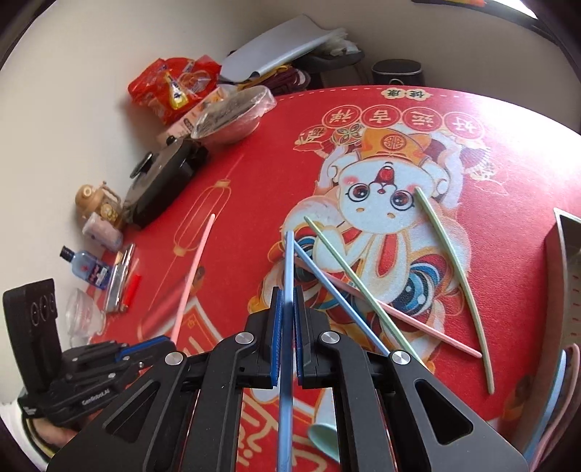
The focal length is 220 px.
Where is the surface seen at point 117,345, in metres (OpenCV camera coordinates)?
(-0.165, 0.102, 0.154)

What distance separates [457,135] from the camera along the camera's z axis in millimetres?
226

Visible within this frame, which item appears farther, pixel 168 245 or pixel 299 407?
pixel 168 245

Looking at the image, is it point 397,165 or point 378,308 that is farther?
point 397,165

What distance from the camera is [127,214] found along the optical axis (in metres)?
0.449

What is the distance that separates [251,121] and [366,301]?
0.387 metres

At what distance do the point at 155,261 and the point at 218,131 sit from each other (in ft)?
0.886

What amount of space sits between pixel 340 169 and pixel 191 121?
530 millimetres

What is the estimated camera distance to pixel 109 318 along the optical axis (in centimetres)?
35.4

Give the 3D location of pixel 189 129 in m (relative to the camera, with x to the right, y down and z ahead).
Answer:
(-0.294, -0.336, 0.571)

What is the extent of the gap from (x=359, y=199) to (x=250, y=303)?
17.0cm

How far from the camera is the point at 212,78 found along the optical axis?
536 mm

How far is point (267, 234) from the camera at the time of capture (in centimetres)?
27.6

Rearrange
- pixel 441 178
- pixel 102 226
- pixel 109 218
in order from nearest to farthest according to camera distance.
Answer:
pixel 441 178
pixel 102 226
pixel 109 218

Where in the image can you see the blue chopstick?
(286, 275)

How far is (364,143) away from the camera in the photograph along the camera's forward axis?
0.949ft

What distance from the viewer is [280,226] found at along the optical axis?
0.276 metres

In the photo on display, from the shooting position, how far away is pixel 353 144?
0.298 meters
